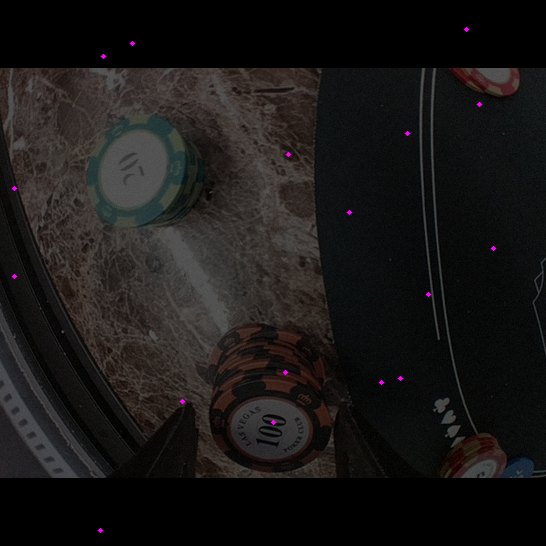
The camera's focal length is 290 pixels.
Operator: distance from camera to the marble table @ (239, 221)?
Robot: about 0.115 m
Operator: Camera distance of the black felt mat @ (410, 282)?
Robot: about 0.109 m
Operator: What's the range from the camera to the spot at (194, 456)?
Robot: about 0.091 m
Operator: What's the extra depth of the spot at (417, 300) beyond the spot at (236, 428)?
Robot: about 0.024 m
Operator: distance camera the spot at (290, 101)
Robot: about 0.107 m
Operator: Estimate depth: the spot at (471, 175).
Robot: about 0.100 m
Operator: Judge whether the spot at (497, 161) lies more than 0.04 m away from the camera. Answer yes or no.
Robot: yes
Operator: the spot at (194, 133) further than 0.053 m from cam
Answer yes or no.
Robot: yes
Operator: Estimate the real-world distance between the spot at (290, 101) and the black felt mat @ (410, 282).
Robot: about 0.089 m
